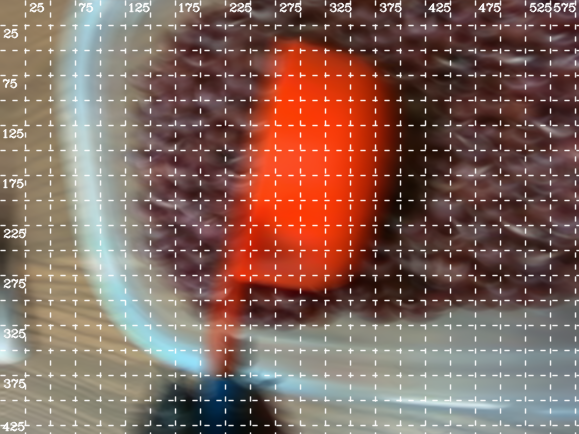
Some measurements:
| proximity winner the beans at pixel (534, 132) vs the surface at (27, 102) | beans at pixel (534, 132) |
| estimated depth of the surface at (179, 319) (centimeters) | 15.5 |
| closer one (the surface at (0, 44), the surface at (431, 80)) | surface at (431, 80) |
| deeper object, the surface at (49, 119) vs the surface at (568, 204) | surface at (49, 119) |
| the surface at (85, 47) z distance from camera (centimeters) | 14.8 |
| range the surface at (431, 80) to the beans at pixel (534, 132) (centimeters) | 2.7 |
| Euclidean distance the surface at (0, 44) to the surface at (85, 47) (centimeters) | 19.9 |
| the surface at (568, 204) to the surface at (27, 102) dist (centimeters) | 27.7 |
